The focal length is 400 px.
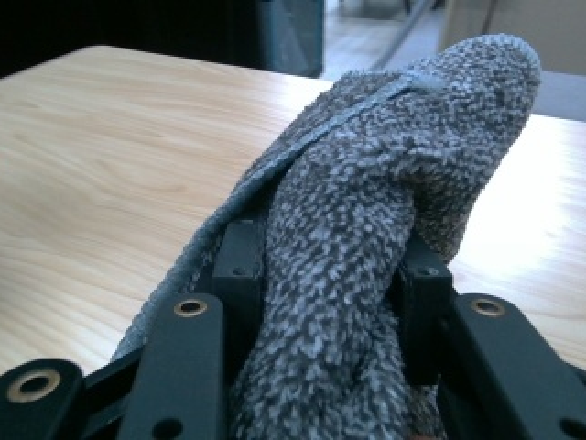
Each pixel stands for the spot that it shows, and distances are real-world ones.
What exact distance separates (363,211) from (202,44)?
1417mm

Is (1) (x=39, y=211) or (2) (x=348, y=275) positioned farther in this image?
(1) (x=39, y=211)

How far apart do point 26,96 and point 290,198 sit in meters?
0.524

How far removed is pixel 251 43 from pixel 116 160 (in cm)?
122.5

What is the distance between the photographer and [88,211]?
294 mm

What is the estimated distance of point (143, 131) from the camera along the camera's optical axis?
38.9 centimetres

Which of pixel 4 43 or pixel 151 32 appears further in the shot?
pixel 151 32

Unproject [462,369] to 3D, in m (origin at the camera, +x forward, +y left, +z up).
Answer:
(0.067, -0.028, -0.025)

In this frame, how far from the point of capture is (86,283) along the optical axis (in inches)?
9.46

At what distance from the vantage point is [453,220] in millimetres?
93

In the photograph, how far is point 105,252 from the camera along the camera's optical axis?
26.0cm

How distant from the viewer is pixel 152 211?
0.292 metres

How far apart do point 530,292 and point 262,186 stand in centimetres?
20.3

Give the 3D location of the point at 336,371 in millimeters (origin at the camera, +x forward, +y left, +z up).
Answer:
(64, -7, -24)

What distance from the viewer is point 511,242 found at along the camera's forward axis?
26.0 centimetres

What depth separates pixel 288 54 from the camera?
73.80 inches

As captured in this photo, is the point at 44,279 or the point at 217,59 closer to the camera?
the point at 44,279
